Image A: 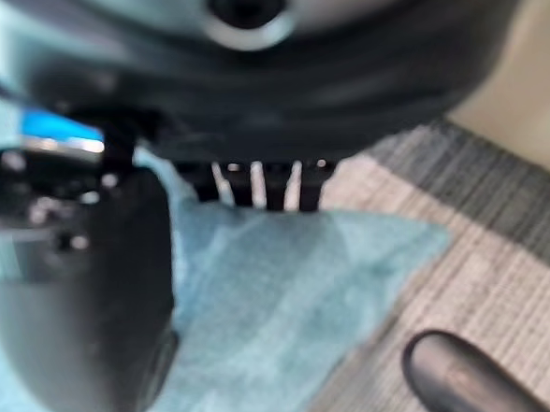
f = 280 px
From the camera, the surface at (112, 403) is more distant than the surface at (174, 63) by 0.033 metres.
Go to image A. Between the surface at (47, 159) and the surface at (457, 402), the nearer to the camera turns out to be the surface at (47, 159).
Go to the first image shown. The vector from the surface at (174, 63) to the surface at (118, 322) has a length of 0.065 metres.
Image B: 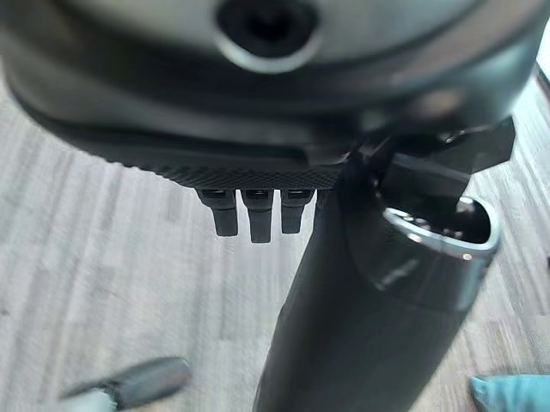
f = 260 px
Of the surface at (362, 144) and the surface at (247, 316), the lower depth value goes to the surface at (362, 144).
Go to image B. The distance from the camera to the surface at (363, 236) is 0.066 metres.
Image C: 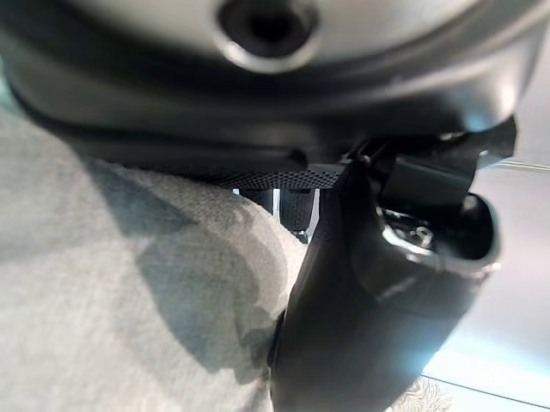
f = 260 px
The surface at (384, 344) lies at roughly 0.069 metres from the camera.
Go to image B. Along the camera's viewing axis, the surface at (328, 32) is 0.046 metres out.
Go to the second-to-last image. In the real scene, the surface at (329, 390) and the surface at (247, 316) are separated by 0.549 metres, point to point.
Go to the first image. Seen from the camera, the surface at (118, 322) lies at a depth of 0.073 metres.
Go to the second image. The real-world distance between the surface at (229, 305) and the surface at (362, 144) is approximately 0.600 metres.
